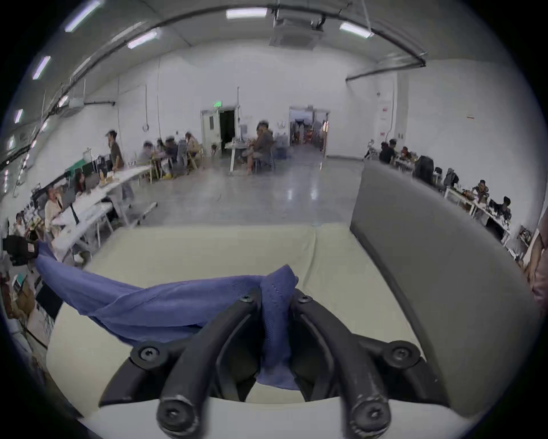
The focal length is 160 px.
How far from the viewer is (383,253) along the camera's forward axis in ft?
2.44

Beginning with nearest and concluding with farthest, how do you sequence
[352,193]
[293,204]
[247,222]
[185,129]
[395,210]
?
[395,210], [247,222], [293,204], [352,193], [185,129]

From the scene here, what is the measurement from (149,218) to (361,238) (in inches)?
110.42

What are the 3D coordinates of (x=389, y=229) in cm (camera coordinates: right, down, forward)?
(59.5, 4.9, 69.7)

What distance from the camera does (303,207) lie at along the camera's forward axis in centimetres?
254.9

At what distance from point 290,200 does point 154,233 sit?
2.16 m

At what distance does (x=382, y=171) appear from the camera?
726mm

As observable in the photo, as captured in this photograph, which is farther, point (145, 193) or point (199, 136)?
point (199, 136)

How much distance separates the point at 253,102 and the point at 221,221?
5.47 meters

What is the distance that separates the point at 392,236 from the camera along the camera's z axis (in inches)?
26.75

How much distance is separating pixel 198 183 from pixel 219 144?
129.95 inches

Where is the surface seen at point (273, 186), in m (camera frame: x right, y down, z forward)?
(-0.007, -0.686, 3.304)

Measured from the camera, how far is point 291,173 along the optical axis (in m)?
4.19

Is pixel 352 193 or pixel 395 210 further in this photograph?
pixel 352 193

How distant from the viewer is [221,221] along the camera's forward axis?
2.11m

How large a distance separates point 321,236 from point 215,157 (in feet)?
20.50

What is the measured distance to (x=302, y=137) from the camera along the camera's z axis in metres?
6.18

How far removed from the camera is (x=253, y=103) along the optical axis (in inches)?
205.31

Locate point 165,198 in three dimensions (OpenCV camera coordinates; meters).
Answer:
(-2.180, -0.427, 2.780)

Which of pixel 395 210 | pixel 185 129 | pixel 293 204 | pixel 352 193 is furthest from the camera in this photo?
pixel 185 129

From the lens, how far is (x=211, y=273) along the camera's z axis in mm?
744

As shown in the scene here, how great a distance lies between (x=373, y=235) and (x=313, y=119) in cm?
659.0
